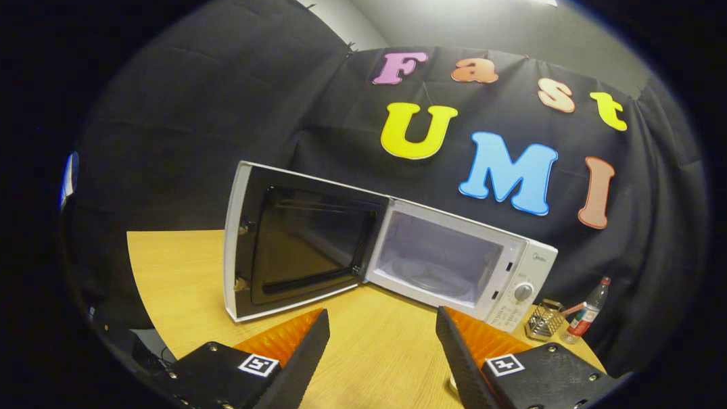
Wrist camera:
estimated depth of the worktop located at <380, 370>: 0.220m
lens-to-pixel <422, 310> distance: 0.408m
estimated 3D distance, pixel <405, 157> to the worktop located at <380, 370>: 0.807m
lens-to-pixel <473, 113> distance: 0.746m
